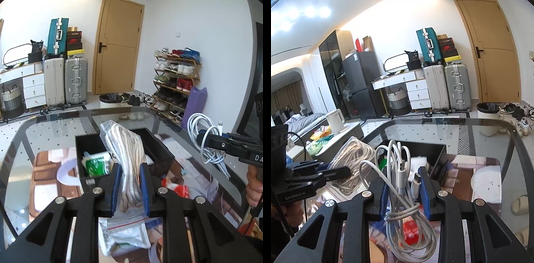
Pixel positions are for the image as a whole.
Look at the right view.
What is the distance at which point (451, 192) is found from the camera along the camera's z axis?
0.224 meters

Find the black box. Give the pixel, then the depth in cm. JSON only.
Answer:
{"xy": [441, 153], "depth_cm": 23.4}

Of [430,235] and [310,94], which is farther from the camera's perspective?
[310,94]

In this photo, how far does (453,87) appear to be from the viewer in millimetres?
1631

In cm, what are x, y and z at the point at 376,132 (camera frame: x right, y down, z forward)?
(-14.0, 0.2, 66.9)

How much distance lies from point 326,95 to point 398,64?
207.9 centimetres

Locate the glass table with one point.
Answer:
(499, 129)

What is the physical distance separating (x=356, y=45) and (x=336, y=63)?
2.166 ft

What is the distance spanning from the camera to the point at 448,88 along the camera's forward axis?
1693mm

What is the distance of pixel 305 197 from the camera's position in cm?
10.2

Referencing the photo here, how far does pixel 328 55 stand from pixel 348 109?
60.44 inches

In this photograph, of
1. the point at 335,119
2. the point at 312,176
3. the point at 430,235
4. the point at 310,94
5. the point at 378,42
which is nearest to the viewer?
the point at 430,235

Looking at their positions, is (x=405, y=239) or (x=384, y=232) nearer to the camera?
(x=405, y=239)

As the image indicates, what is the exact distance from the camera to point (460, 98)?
5.452 ft

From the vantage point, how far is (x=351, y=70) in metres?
2.140

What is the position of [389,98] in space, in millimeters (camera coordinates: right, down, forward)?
(-240, -608, 2192)

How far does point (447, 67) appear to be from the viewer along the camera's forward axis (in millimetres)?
1551

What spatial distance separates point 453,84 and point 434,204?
1859mm

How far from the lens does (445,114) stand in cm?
182.4
